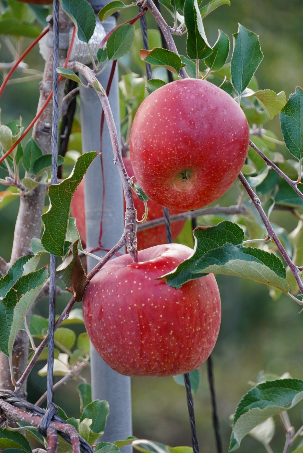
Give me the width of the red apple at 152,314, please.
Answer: Roughly 8.4 cm.
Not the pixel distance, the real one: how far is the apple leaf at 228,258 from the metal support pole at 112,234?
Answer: Just about 17.1 cm.
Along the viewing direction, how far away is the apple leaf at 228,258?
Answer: 38.9 cm or so.
